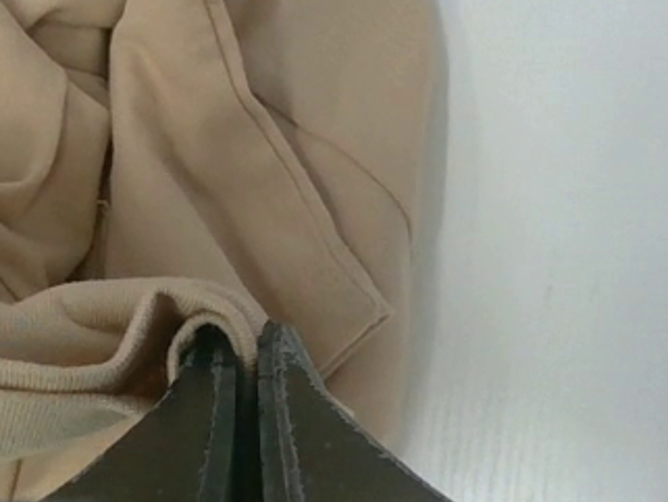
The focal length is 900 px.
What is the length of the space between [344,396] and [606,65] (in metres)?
0.116

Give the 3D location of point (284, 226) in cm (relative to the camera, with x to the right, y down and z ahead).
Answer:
(-1.3, -0.6, 22.6)

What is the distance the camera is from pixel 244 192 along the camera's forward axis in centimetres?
22.7

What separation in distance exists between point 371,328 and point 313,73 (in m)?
0.070

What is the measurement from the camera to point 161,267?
217mm

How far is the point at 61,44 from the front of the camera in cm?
23.4

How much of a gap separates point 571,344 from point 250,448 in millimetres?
161

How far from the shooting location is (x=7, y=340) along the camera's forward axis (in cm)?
15.0

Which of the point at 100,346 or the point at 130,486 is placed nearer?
the point at 130,486

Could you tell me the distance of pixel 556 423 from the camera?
9.44 inches

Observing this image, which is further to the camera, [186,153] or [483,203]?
[483,203]

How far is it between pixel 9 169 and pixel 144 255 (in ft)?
0.127

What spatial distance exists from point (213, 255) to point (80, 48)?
0.069m

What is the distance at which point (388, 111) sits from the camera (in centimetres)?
24.5

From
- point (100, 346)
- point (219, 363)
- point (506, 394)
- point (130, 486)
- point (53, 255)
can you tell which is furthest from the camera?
point (506, 394)

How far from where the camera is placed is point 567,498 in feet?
0.777

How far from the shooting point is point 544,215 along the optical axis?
9.77 inches

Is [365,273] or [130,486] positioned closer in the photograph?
[130,486]

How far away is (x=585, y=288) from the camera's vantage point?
0.803 ft

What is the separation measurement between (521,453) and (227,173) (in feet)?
0.344

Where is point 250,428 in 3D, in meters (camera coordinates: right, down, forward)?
(-0.010, 0.020, 0.101)

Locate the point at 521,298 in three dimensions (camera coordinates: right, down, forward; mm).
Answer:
(49, 13, 245)

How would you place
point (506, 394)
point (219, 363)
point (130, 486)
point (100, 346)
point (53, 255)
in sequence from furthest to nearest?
point (506, 394) > point (53, 255) > point (100, 346) > point (219, 363) > point (130, 486)
